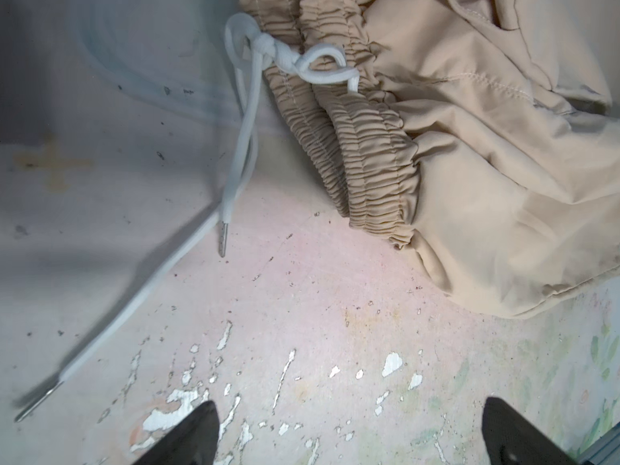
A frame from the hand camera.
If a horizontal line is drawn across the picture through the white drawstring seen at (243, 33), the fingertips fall below it.
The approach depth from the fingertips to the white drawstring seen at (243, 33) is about 11.2 cm.
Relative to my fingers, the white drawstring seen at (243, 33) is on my left.
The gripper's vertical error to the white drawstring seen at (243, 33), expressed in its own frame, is 12.0 cm up.
